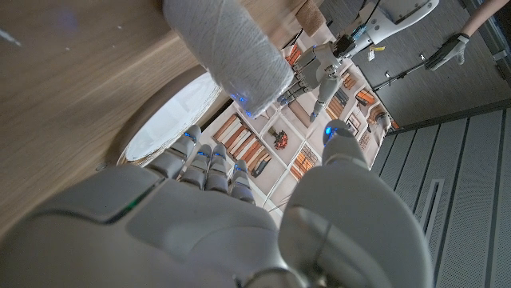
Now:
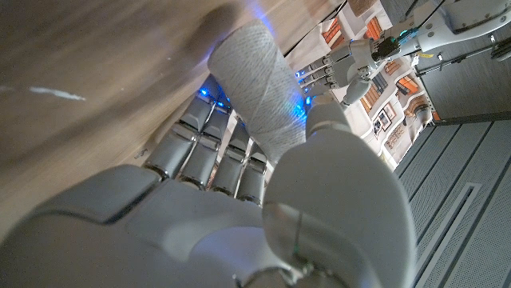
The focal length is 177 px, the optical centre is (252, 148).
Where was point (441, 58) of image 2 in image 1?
[388, 75]
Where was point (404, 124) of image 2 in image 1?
[369, 131]
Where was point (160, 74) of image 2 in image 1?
[113, 46]
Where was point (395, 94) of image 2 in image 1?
[356, 106]
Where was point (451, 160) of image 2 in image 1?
[415, 161]
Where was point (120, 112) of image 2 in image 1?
[67, 84]
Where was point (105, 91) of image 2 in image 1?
[45, 44]
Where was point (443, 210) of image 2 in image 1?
[419, 207]
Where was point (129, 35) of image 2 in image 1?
out of view
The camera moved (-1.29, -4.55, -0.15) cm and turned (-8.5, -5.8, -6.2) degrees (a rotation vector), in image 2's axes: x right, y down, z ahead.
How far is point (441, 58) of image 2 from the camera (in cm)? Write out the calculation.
In image 1: (388, 75)
Lens distortion: small, but non-square pixels can throw off triangulation
Depth: about 158.5 cm
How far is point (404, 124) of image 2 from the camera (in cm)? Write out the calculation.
In image 1: (369, 131)
Lens distortion: small
Corrected for the turn = (369, 131) rotated by (8.5, 5.8, 6.2) degrees = (402, 117)
Disparity in y = 117 - 124 = -7 px, too small to triangulate
Depth: about 102.4 cm
